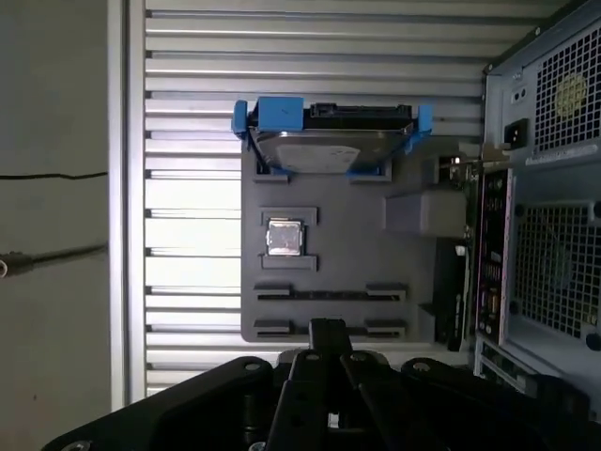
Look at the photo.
The camera sees the spot at pixel 69,376 at a depth of 1204 mm.
The distance between the camera and the grey tray located at 357,258 comes out to 371 mm.
From the look of it, the hard drive located at 324,151 is 266 mm from the camera.
Checking the processor chip located at 284,238 against the spot at pixel 182,403, the farther from the camera turns out to be the processor chip located at 284,238.
Seen from the camera, the spot at pixel 50,147 lies further off than the spot at pixel 449,304 by about 860 mm.
From the lens, the spot at pixel 73,239 is about 1185 mm away.
In the real scene, the grey tray located at 357,258 and the processor chip located at 284,238 are separated by 76 mm, point to point.
The range from the camera to the spot at pixel 280,168 is 336 mm.
